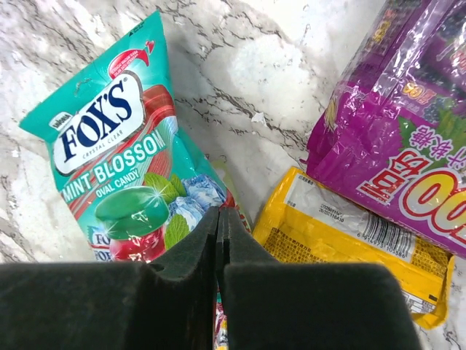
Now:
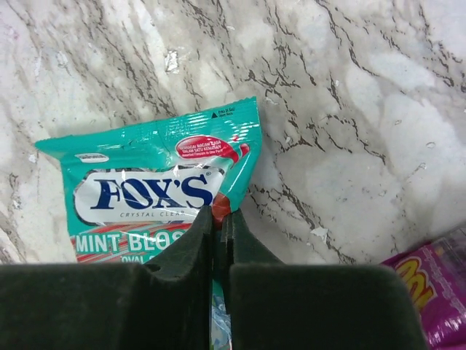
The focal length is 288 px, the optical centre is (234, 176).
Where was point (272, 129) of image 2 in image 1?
[189, 45]
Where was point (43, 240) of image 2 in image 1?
[43, 230]
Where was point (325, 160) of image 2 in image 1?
[236, 53]
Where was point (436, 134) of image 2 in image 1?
out of view
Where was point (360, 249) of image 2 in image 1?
[295, 118]
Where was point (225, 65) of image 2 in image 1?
[137, 10]
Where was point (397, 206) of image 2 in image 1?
[306, 68]
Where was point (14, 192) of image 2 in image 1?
[8, 193]
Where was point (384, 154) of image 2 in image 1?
[277, 30]
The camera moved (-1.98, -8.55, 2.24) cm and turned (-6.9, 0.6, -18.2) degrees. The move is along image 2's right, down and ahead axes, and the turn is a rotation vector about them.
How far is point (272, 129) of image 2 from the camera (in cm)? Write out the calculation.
In image 1: (189, 45)
Lens distortion: small
With the camera's turn undone = (189, 45) rotated by (6.9, -0.6, 18.2) degrees = (235, -8)
Shift in y = -8 − 129 = -137 px
Pixels from centre = -8 − 176 = -184 px
Depth = (focal length × move down − pixels from centre × move ahead) / shift = (288 × (-8.55) − (-184) × 2.24) / (-137) = (-2462.4 − (-412.16)) / (-137) = -2050.24 / (-137) = 15.0 cm
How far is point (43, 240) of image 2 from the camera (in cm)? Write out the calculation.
In image 1: (43, 230)
Lens distortion: small
With the camera's turn undone = (43, 230) rotated by (6.9, -0.6, 18.2) degrees = (37, 133)
Shift in y = 133 − 240 = -107 px
Pixels from centre = 133 − 176 = -43 px
Depth = (focal length × move down − pixels from centre × move ahead) / shift = (288 × (-8.55) − (-43) × 2.24) / (-107) = (-2462.4 − (-96.32)) / (-107) = -2366.08 / (-107) = 22.1 cm
